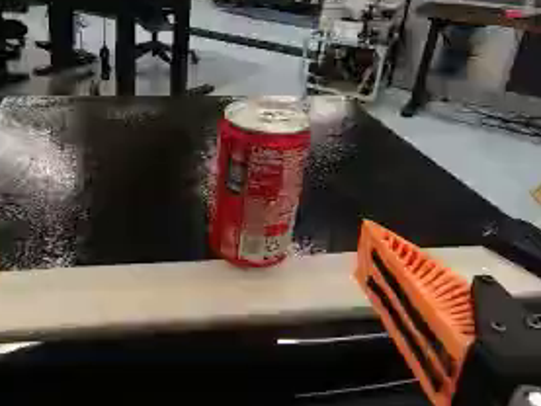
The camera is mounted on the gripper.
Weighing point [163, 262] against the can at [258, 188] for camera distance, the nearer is the can at [258, 188].
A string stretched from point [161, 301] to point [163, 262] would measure 0.05 m.
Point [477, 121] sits 3.24 m from the camera.
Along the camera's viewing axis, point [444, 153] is 2.72 m out.
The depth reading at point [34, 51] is 3.37 m.
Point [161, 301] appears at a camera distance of 0.30 m.
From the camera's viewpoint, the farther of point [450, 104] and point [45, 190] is point [450, 104].
